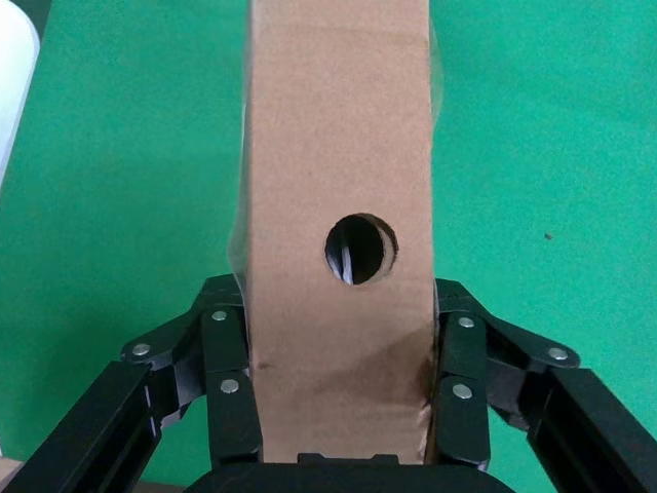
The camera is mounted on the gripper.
- Camera distance of the point at (652, 198)? Round it.
- 37 centimetres
- What is the Euclidean distance between the point at (160, 167) and the point at (72, 40)? Round it.
- 12 centimetres
- Please report the distance between the lens and the point at (14, 175). Round it.
- 32 centimetres
- how far is it the point at (652, 198) to the point at (1, 298)
Round it.
- 51 centimetres
- For this image, determine the depth of the point at (61, 144). Round it.
- 33 centimetres
- I'd like the distance from the camera to the point at (1, 298). Round it.
- 31 centimetres
